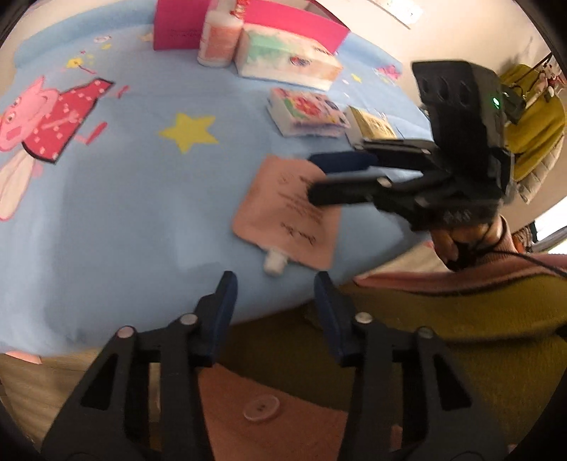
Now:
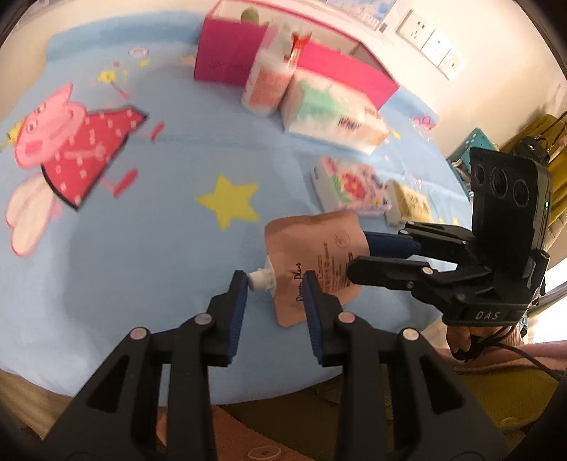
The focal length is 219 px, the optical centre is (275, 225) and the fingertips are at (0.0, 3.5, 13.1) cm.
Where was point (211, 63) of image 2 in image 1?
[167, 34]
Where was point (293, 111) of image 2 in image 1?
[243, 56]
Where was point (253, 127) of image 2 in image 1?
[209, 77]
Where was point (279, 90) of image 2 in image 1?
[230, 42]
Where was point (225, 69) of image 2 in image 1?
[181, 37]
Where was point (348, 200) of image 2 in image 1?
[301, 116]
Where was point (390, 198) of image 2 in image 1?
[348, 119]
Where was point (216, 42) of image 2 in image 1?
[169, 15]
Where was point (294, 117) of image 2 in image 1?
[245, 60]
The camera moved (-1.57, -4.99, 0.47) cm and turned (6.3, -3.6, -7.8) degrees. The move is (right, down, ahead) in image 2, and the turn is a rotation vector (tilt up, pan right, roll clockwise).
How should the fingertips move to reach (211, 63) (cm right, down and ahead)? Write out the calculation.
Same point in image 1: (167, 34)
Lens distortion: too large to triangulate
Depth by eye ≈ 20.4 cm
Right of the camera ≈ -7.8 cm
Down from the camera ≈ -19.6 cm
From the fingertips = (right, down, depth) - fingertips = (-7.8, -19.6, 20.4) - (0.0, 3.5, 13.1) = (-7.8, -23.1, 7.3) cm
Between the fingers? no
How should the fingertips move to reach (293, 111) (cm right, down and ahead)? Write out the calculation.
Same point in image 1: (243, 56)
Lens distortion: too large to triangulate
Depth by eye ≈ 20.2 cm
Right of the camera ≈ 1.8 cm
Down from the camera ≈ -11.6 cm
From the fingertips = (right, down, depth) - fingertips = (1.8, -11.6, 20.2) - (0.0, 3.5, 13.1) = (1.8, -15.1, 7.1) cm
Between the fingers? no
